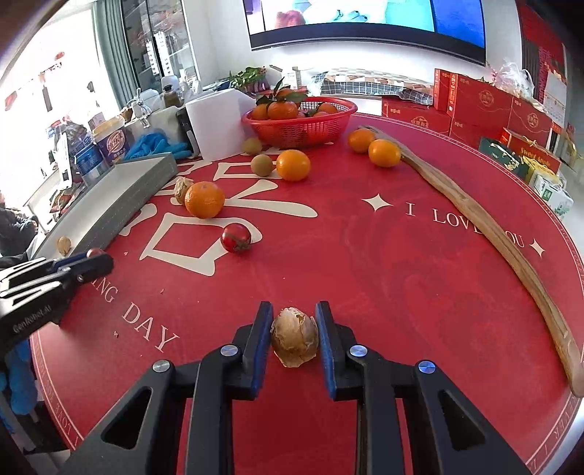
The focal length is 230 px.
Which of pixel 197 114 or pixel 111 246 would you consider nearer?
pixel 111 246

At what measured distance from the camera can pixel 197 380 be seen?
5.9 cm

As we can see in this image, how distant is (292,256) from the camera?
16.4 cm

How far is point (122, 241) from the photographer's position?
210 millimetres

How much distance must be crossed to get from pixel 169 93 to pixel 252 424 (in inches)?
17.59

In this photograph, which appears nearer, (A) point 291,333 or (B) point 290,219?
(A) point 291,333

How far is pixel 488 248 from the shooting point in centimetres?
14.2

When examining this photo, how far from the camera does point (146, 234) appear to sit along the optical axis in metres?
0.210

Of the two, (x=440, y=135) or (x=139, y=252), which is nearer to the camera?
(x=139, y=252)

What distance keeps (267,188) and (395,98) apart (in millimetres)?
1469

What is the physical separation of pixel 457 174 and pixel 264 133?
0.260 m

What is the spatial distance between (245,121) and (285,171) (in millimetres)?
126

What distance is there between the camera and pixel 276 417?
0.305ft

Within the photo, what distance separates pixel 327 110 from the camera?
0.979 feet

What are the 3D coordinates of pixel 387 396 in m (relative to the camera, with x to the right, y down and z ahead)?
(0.028, 0.044, 0.053)

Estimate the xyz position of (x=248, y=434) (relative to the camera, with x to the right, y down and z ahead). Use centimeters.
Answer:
(-2.4, 9.6, 8.7)

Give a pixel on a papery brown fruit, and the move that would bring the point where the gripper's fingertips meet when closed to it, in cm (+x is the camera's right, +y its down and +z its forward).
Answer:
(294,341), offset (-0.1, 0.7, -2.8)

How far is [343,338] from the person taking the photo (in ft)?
0.286
